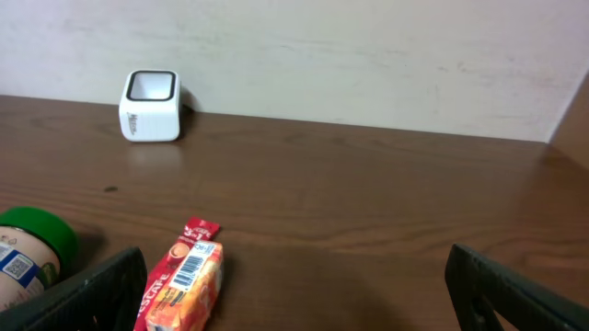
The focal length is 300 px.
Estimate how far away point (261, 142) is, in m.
0.51
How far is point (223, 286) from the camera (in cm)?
26.6
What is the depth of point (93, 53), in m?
0.55
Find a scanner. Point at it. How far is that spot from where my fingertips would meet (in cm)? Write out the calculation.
Where the fingertips would meet: at (291, 273), depth ≈ 9.5 cm
Scanner: at (149, 105), depth ≈ 45.5 cm
Forward = object depth - fingertip depth = 45.5 - 9.5 = 36.0 cm
Right of the fingertips ≈ -21.7 cm
Down from the fingertips ≈ -12.5 cm
Total distance = √(forward² + right² + down²) = √(36.0² + (-21.7)² + (-12.5)²) = 43.9 cm
